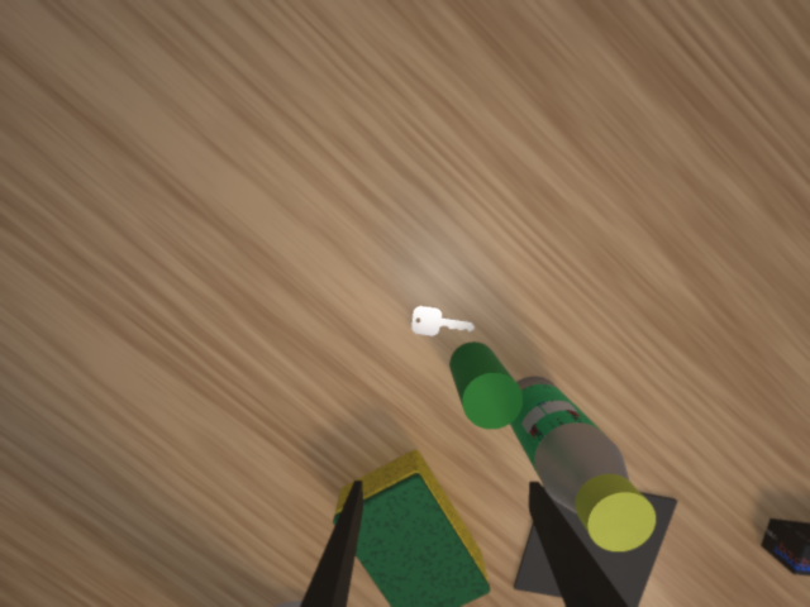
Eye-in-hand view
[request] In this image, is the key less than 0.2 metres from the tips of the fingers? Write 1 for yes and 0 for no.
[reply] 1
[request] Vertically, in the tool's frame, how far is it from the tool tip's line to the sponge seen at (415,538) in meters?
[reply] down 0.121 metres
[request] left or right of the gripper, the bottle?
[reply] right
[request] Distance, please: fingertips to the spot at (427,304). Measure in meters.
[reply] roughly 0.154 metres
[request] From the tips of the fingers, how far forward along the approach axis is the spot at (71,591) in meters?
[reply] roughly 0.140 metres
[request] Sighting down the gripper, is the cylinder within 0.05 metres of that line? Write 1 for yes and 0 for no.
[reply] 1
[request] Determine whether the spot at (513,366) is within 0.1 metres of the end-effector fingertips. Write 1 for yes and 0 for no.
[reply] 0
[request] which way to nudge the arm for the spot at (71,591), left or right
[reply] left
